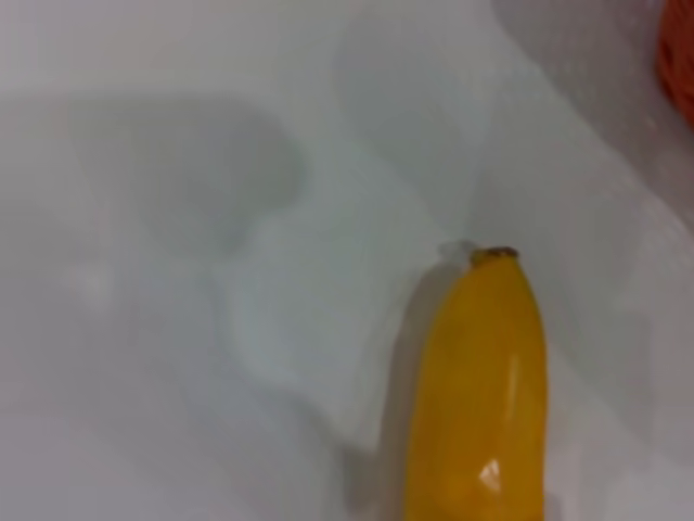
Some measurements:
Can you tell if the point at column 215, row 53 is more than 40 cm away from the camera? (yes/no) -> no
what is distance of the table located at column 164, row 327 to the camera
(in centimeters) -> 22 cm, roughly.
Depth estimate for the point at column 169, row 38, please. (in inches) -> Depth: 9 in.
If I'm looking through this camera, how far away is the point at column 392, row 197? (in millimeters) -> I'd say 233 mm.
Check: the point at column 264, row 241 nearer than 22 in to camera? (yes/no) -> yes
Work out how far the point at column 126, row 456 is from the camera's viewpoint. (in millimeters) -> The point at column 126, row 456 sits about 213 mm away.
